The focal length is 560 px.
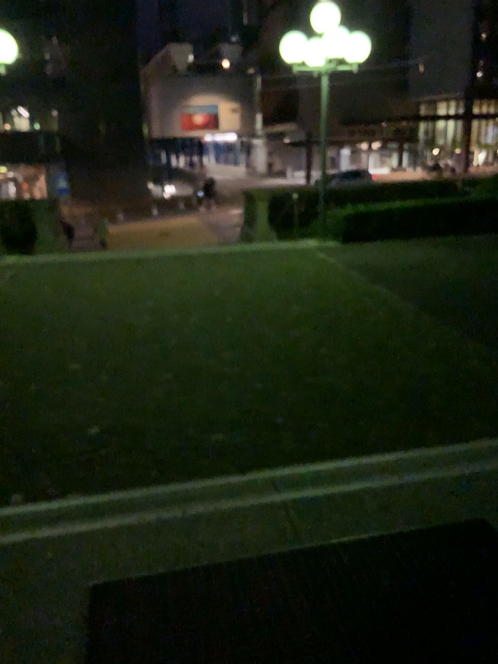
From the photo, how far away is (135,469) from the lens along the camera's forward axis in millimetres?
3479

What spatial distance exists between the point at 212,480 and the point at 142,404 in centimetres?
168

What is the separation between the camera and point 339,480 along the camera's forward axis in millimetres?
2645

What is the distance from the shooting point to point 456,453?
2811 mm

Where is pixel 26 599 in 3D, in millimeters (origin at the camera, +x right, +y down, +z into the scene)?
(-768, 950, 1948)

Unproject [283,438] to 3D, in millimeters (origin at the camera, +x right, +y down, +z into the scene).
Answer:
(234, 765, 3789)

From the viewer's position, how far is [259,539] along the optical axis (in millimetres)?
2195

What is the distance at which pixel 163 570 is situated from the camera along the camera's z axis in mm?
2049

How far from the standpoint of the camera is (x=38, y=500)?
311 cm

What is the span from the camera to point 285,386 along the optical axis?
4.62 meters

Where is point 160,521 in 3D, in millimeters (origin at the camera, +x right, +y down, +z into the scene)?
(-361, 816, 2334)

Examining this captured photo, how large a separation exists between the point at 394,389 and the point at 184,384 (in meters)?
1.72

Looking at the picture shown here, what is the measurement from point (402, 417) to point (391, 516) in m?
1.78

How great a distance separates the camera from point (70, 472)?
344 cm

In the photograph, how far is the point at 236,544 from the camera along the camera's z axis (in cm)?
217
